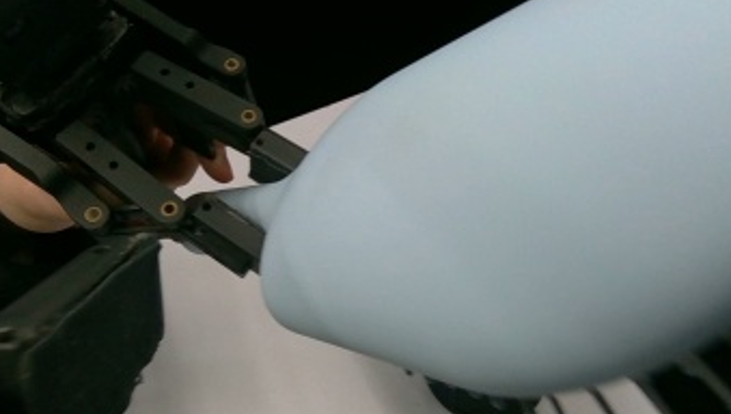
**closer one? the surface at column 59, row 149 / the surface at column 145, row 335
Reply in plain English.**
In this photo, of the surface at column 59, row 149 and the surface at column 145, row 335, the one closer to the camera is the surface at column 145, row 335.

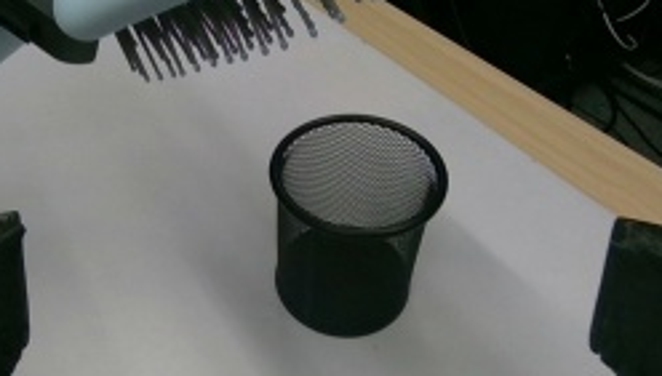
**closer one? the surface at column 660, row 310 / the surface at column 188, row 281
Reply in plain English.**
In this photo, of the surface at column 660, row 310 and the surface at column 188, row 281, the one closer to the camera is the surface at column 660, row 310.

